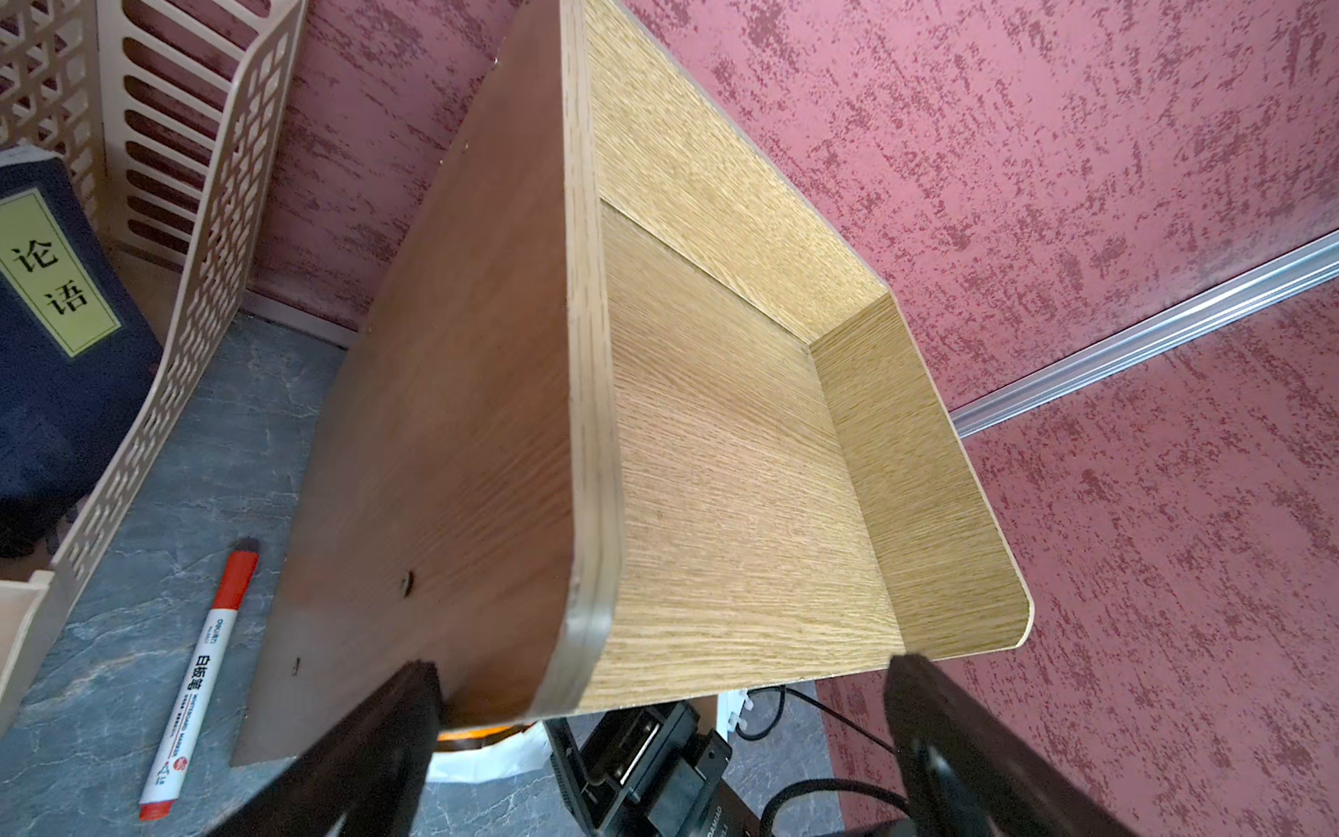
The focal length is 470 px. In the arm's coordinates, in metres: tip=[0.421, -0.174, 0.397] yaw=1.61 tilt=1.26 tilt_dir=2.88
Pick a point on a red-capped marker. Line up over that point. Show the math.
Red-capped marker: at (160, 794)
Going straight down, the gripper lands at: (508, 718)
Gap right in the image ≈ -0.056 m
Gap up in the image ≈ -0.012 m
Image right, in the arm's axes = (cos(yaw), sin(yaw)) = (cos(1.61), sin(1.61)) = (-0.039, 0.999)
Image up, in the arm's axes = (-sin(yaw), cos(yaw)) = (-0.999, -0.039)
Move = gap right * image right + gap up * image up = -0.056 * (-0.039, 0.999) + (-0.012) * (-0.999, -0.039) = (0.014, -0.055) m
New position = tip + move = (0.421, -0.174) + (0.014, -0.055) = (0.435, -0.229) m
Distance to move = sqrt(0.014^2 + (-0.055)^2) = 0.057 m
Lined up to begin with (within 0.02 m)? 0.057 >= 0.02, so no
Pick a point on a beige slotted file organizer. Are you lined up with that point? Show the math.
Beige slotted file organizer: at (146, 88)
Going straight down, the gripper lands at: (508, 718)
Gap right in the image ≈ -0.233 m
Gap up in the image ≈ 0.305 m
Image right, in the arm's axes = (cos(yaw), sin(yaw)) = (cos(1.61), sin(1.61)) = (-0.039, 0.999)
Image up, in the arm's axes = (-sin(yaw), cos(yaw)) = (-0.999, -0.039)
Move = gap right * image right + gap up * image up = -0.233 * (-0.039, 0.999) + 0.305 * (-0.999, -0.039) = (-0.296, -0.245) m
New position = tip + move = (0.421, -0.174) + (-0.296, -0.245) = (0.125, -0.419) m
Distance to move = sqrt((-0.296)^2 + (-0.245)^2) = 0.384 m
Lined up (within 0.02 m)? 0.384 >= 0.02, so no
